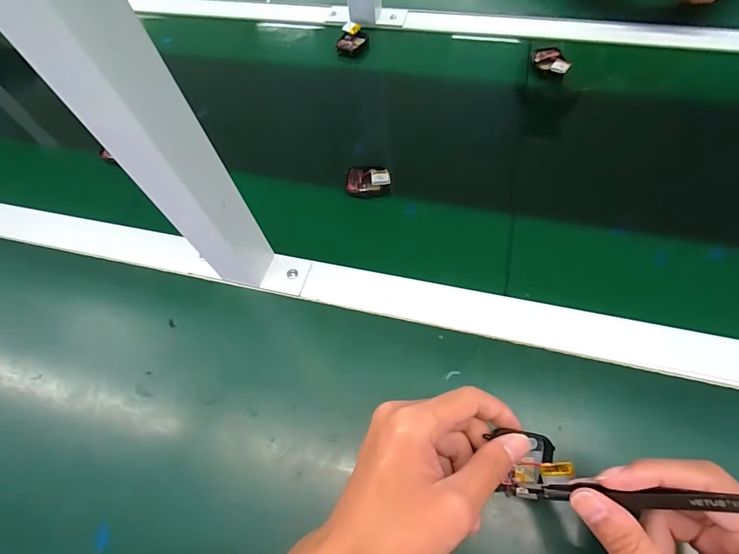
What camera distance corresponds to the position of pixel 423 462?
0.211 m

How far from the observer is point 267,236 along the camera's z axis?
38.0 centimetres

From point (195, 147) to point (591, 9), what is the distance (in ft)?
2.166

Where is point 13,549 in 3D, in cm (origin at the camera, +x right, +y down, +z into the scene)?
(-25.1, 19.3, 28.1)

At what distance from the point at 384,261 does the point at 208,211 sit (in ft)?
0.635

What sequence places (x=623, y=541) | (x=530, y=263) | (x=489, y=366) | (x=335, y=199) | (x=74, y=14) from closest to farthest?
(x=74, y=14) < (x=623, y=541) < (x=489, y=366) < (x=530, y=263) < (x=335, y=199)

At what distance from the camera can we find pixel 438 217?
0.412 metres

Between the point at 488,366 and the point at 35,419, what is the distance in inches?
14.94

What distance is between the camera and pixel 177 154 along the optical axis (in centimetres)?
23.7

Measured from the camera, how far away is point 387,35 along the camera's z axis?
56.4 centimetres

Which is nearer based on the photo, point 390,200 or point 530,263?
point 530,263

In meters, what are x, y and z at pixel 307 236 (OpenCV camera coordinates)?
(-0.063, -0.041, 0.401)

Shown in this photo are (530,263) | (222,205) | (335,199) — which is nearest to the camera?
(222,205)

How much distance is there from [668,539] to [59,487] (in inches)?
16.30

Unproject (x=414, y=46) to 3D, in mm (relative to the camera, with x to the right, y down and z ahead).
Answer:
(67, -338, 570)

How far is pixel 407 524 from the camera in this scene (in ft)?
0.658

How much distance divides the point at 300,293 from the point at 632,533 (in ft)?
0.936

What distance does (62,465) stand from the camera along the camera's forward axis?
1.029ft

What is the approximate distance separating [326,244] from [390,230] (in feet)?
0.226

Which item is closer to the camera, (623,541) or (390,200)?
(623,541)

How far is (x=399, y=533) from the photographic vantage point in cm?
19.9

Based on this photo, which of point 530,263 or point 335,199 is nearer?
point 530,263

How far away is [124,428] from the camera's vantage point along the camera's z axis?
32.5 centimetres
